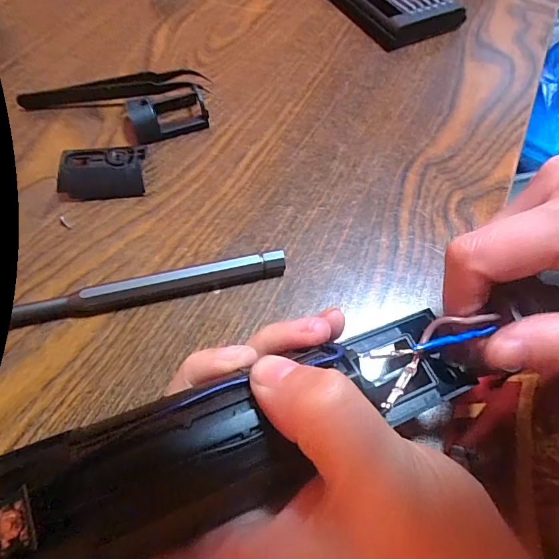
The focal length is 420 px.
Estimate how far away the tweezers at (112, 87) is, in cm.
25.7
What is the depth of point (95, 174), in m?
0.218
